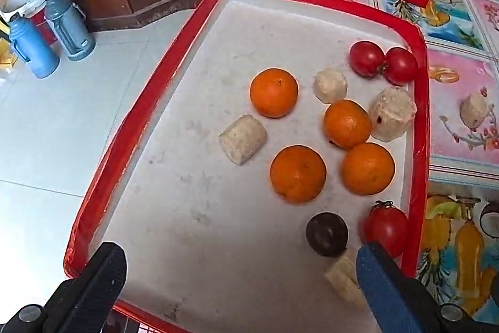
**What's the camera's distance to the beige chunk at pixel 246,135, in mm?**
215 mm or so.

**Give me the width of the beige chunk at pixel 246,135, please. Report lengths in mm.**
Just about 32 mm.

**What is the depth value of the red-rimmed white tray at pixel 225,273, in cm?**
It's roughly 19.3 cm from the lens.

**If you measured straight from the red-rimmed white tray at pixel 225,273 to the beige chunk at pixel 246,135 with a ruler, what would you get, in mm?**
~90 mm

